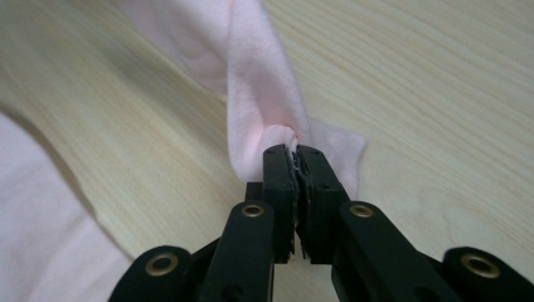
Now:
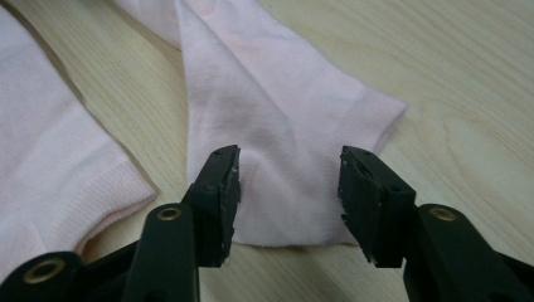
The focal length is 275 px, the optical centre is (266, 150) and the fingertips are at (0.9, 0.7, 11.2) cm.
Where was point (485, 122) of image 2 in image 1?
[483, 209]
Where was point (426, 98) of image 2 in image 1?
[424, 188]
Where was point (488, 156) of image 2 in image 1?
[491, 246]
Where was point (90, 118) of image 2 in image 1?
[101, 233]
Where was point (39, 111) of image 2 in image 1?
[52, 231]
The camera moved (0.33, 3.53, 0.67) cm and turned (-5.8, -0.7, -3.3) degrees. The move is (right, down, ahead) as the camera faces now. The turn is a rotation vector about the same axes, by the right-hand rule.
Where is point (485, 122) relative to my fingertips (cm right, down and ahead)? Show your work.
Match in image 1: (483, 209)
Lens distortion: small
Corrected for the turn = (483, 209) rotated by (5.8, 0.7, 3.3) degrees = (481, 193)
Disparity in y = 193 - 122 = 71 px
Pixels from centre = 193 - 150 = 43 px
Depth = (focal length * move down - pixels from centre * move ahead) / disparity = (275 * 3.53 - 43 * 0.67) / 71 = (970.75 - 28.81) / 71 = 941.94 / 71 = 13.3 cm
Right of the camera = (x - centre x) * depth / focal length = (485 - 266) * 13.3 / 275 = 10.6 cm
Down from the camera = (y - centre y) * depth / focal length = (122 - 150) * 13.3 / 275 = -1.4 cm
Offset = (right, down, depth) - fingertips = (10.6, -1.4, 13.3) - (0.9, 0.7, 11.2) = (9.7, -2.1, 2.1) cm
Would closing now pinch that exact spot? no
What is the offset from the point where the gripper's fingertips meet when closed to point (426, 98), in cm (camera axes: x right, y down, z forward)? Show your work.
Match in image 1: (424, 188)
Lens distortion: small
Corrected for the turn = (424, 188) rotated by (5.8, 0.7, 3.3) degrees = (425, 169)
Disparity in y = 169 - 98 = 71 px
Pixels from centre = 169 - 150 = 19 px
Depth = (focal length * move down - pixels from centre * move ahead) / disparity = (275 * 3.53 - 19 * 0.67) / 71 = (970.75 - 12.73) / 71 = 958.02 / 71 = 13.5 cm
Right of the camera = (x - centre x) * depth / focal length = (426 - 266) * 13.5 / 275 = 7.9 cm
Down from the camera = (y - centre y) * depth / focal length = (98 - 150) * 13.5 / 275 = -2.6 cm
Offset = (right, down, depth) - fingertips = (7.9, -2.6, 13.5) - (0.9, 0.7, 11.2) = (7.0, -3.3, 2.3) cm
Would closing now pinch that exact spot? no
